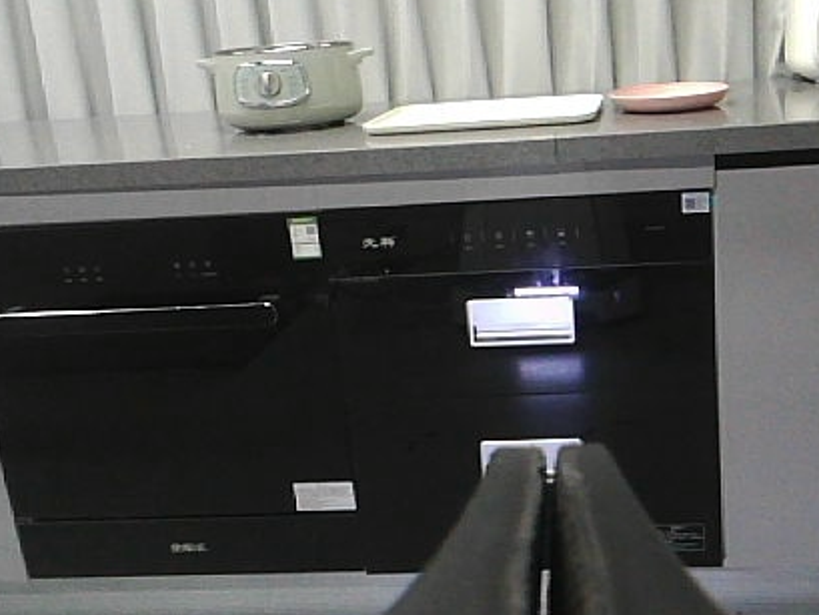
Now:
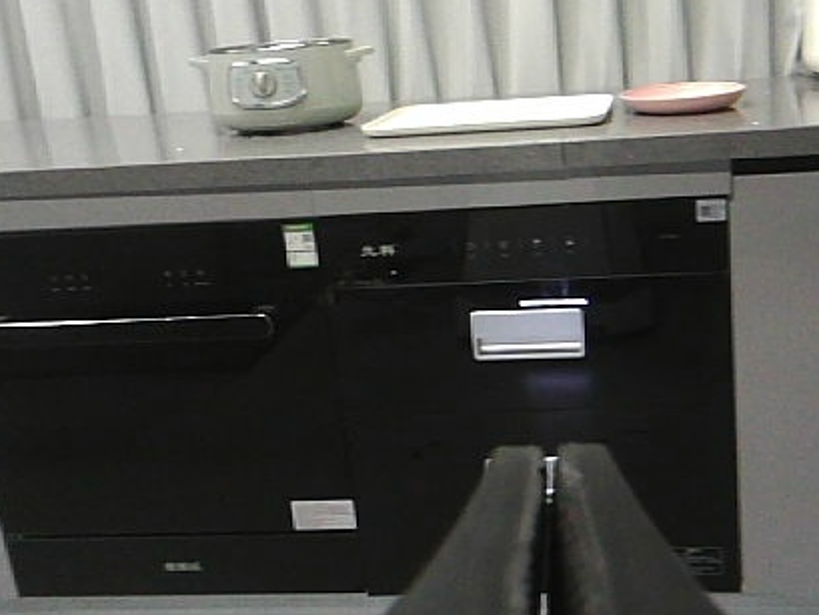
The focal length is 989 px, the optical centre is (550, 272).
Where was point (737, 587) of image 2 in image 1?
[720, 563]
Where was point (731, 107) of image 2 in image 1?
[715, 106]
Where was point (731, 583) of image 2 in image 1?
[714, 559]
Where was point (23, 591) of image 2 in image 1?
[33, 574]
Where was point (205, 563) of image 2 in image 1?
[210, 545]
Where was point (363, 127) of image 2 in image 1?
[364, 125]
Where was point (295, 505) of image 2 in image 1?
[297, 487]
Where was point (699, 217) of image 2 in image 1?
[684, 209]
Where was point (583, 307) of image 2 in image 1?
[574, 295]
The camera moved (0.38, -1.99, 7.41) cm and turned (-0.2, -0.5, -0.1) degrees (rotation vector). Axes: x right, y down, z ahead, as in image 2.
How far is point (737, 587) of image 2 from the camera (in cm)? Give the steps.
Same point in image 1: (720, 563)
Lens distortion: small
Without the rotation = (720, 563) rotated by (0.2, 0.5, 0.1) degrees = (728, 560)
Shift in y = 560 - 587 = -27 px
Pixels from centre = 560 - 272 = 288 px
Depth = (focal length * move down - pixels from centre * move ahead) / shift = (989 * (-1.99) - 288 * 7.41) / (-27) = (-1968.11 - 2134.08) / (-27) = -4102.19 / (-27) = 151.9 cm
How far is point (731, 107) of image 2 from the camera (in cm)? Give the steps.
Same point in image 1: (715, 106)
Lens distortion: small
Without the rotation = (715, 106) rotated by (0.2, 0.5, 0.1) degrees = (724, 102)
Shift in x = 724 - 731 = -7 px, too small to triangulate
Depth ≈ 152.3 cm
